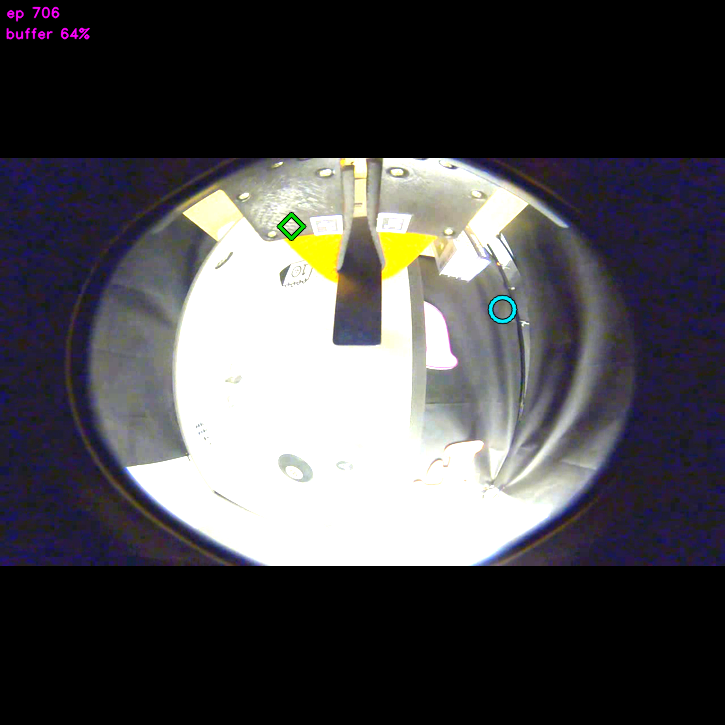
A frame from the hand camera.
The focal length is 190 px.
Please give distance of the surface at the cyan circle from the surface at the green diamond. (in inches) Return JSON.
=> {"result_in": 29.4}
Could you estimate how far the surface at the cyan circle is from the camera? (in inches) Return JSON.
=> {"result_in": 20.5}
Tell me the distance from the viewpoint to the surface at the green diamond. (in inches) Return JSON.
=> {"result_in": 2.4}
